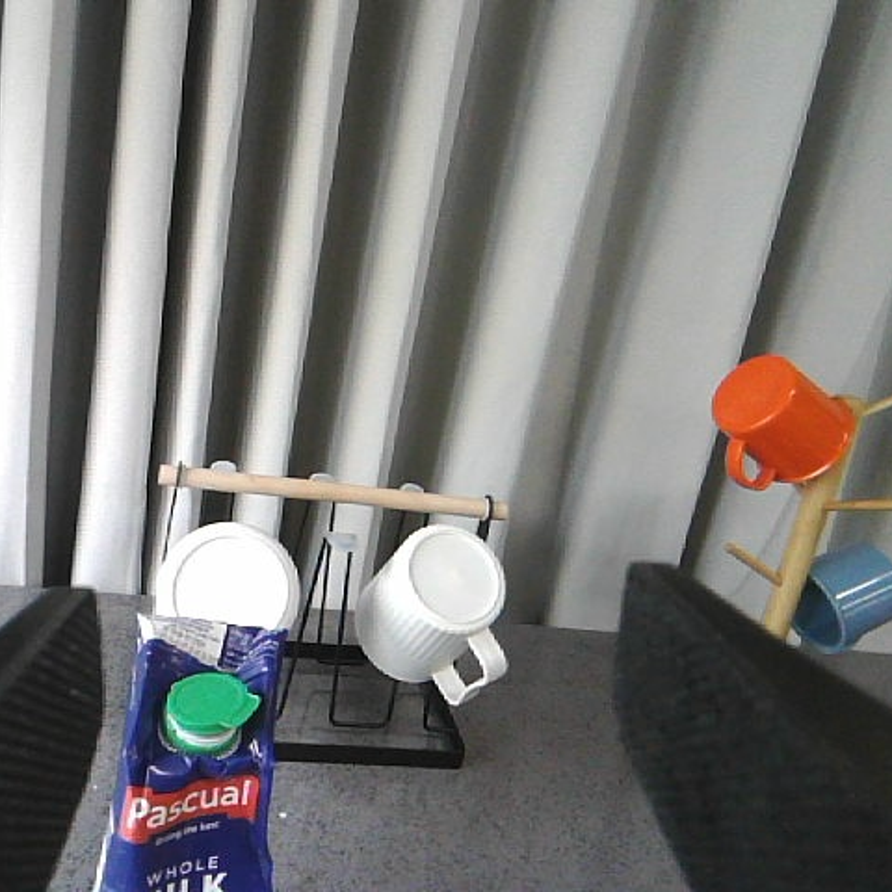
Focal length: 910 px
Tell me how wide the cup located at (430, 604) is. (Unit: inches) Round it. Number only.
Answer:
4
